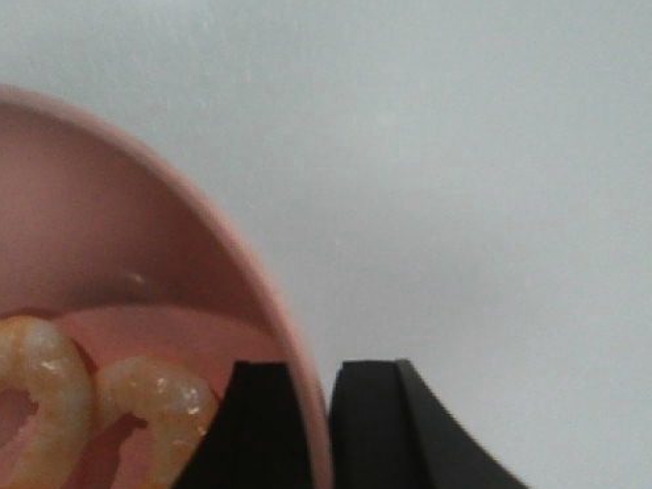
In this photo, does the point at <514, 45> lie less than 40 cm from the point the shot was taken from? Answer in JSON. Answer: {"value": true}
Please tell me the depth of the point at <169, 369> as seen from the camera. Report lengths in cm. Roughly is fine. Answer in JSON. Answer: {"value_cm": 15}
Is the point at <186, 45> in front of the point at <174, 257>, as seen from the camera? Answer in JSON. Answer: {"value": false}
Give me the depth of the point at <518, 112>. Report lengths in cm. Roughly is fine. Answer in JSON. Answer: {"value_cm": 21}
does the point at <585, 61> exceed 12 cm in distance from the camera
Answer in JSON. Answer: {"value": true}
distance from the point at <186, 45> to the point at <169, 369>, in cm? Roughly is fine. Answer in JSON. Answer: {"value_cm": 11}
